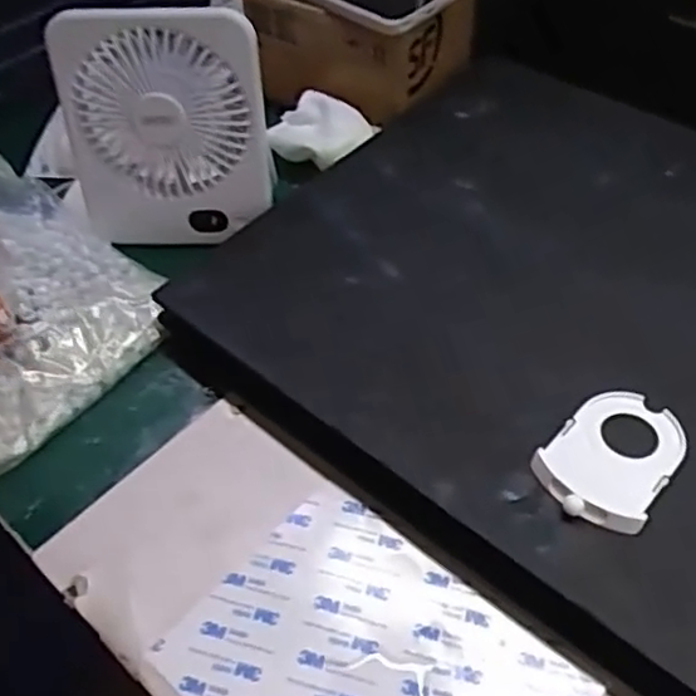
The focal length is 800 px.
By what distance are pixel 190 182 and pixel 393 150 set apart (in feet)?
0.51

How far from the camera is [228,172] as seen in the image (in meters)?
0.55

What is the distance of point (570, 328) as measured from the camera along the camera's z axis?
0.46 meters

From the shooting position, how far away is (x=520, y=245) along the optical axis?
1.701 ft

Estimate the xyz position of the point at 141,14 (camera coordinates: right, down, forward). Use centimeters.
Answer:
(-13.0, -21.0, 50.1)

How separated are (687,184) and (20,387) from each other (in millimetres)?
454

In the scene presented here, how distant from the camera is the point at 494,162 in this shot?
1.858ft

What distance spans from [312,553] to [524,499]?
0.379 ft

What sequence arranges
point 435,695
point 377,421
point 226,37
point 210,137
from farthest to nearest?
point 210,137, point 226,37, point 377,421, point 435,695

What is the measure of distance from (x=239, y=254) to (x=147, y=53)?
0.485 feet

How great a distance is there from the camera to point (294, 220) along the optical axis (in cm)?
56.1

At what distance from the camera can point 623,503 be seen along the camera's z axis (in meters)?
0.38

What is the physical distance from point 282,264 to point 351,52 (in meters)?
0.20

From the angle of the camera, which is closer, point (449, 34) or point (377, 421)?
point (377, 421)

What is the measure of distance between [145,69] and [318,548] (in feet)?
1.12

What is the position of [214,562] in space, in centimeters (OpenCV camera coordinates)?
(-7.1, 11.3, 42.6)

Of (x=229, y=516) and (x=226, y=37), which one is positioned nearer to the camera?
(x=229, y=516)

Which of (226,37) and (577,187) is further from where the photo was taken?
(577,187)

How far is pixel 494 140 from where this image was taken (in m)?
0.58

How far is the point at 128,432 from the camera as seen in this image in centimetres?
48.6

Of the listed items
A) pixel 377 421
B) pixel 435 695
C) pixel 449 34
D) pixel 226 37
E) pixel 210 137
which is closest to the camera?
pixel 435 695

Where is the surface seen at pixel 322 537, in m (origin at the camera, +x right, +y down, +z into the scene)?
(-0.014, 0.102, 0.431)

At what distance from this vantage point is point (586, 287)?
47.4cm
